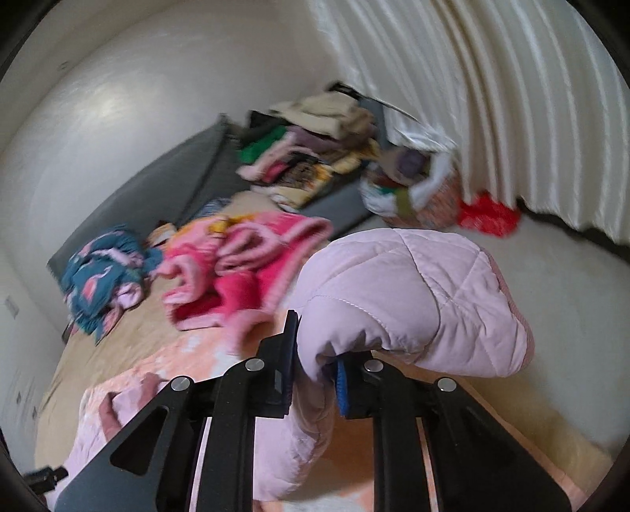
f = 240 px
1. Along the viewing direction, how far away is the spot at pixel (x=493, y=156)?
It's about 0.824 m away.
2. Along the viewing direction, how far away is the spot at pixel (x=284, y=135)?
It's about 1.355 m away.
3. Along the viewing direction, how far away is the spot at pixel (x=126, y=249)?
It's about 1.063 m away.
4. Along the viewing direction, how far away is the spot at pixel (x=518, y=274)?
It's about 0.739 m away.
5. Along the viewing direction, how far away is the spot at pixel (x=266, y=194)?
It's about 1.409 m away.
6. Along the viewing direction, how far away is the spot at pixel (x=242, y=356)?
It's about 0.385 m away.
